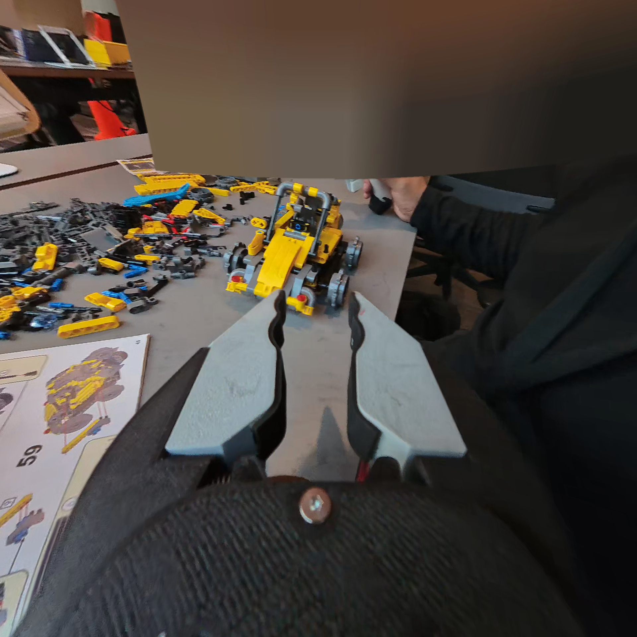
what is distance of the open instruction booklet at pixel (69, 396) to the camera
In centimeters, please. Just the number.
17.8

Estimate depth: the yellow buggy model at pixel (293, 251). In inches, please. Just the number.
9.9

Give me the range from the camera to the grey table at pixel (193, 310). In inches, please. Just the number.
9.9

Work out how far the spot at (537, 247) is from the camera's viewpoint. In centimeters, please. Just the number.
23.1

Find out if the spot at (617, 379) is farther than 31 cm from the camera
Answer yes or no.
no

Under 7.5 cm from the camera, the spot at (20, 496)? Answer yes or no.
no

